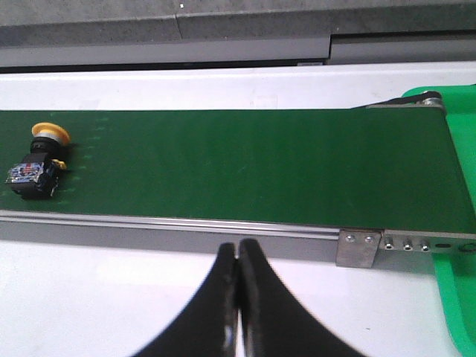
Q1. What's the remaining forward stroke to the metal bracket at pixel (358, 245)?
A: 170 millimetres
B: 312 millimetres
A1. A

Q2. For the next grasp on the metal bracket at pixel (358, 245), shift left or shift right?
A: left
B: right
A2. B

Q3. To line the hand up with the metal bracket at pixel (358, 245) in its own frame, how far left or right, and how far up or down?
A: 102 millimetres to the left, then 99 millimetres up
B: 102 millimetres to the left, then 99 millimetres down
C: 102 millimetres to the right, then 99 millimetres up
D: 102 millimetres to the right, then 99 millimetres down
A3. D

